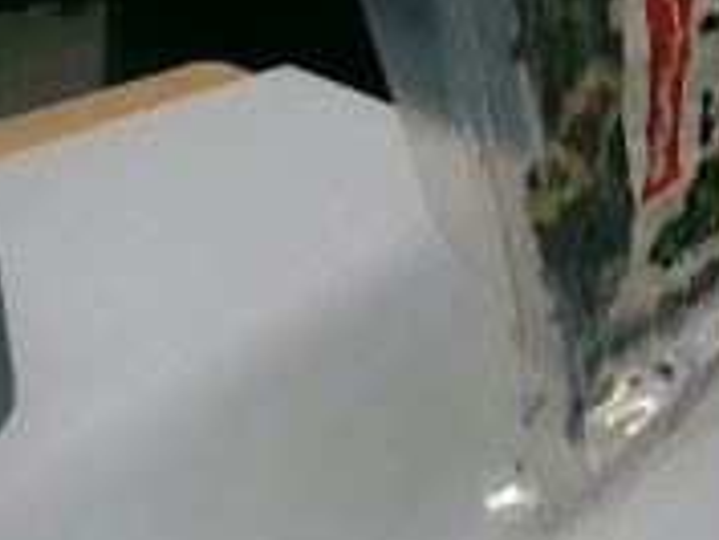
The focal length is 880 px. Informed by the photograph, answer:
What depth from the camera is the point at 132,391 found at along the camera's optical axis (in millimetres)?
349

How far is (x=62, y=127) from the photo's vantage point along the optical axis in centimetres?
56.4

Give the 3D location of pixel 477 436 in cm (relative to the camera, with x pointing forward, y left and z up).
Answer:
(35.7, -4.7, -6.7)

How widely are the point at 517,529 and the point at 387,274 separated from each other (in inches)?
6.49

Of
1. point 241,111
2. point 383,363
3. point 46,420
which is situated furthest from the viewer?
point 241,111

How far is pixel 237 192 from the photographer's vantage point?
0.500m

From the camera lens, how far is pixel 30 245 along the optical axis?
426 millimetres

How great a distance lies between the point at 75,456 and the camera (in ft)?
1.037

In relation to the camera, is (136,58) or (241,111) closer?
(241,111)

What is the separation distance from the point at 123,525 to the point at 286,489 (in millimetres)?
59

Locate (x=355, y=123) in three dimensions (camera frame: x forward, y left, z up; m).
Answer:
(0.602, 0.003, 0.099)

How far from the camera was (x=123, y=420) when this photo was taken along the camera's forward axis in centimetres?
33.5

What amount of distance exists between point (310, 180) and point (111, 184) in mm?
115

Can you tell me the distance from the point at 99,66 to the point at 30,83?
0.670ft

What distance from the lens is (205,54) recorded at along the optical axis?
149.8cm

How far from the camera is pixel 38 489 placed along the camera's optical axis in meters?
0.302

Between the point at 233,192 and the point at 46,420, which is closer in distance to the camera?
the point at 46,420

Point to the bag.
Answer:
(696, 95)
